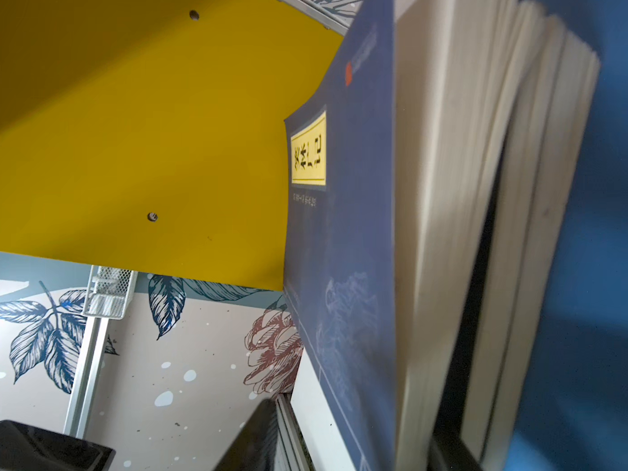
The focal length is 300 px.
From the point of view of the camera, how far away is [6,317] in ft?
1.794

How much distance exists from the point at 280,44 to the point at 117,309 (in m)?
0.463

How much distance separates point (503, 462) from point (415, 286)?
0.229 ft

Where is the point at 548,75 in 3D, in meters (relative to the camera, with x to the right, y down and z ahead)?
(0.061, -0.039, 0.074)

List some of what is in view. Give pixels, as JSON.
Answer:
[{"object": "top book", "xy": [336, 231]}]

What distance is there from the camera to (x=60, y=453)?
19.2 cm

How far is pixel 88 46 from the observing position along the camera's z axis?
19.7 cm

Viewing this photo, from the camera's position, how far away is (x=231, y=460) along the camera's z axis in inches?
2.78

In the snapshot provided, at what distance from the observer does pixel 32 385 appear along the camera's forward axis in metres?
0.572

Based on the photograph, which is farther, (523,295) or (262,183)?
(262,183)

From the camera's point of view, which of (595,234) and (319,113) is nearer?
(595,234)

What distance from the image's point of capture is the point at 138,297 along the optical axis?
59.4 cm

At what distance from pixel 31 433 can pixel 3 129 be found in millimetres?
161

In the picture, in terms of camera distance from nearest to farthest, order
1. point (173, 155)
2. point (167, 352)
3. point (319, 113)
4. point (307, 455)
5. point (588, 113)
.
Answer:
point (588, 113), point (319, 113), point (173, 155), point (307, 455), point (167, 352)

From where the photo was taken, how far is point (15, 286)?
54.4cm

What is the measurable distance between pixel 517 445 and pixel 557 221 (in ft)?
0.215

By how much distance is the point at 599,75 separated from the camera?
3.23 inches

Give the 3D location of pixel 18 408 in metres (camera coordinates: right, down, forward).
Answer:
(-0.498, 0.275, 0.571)
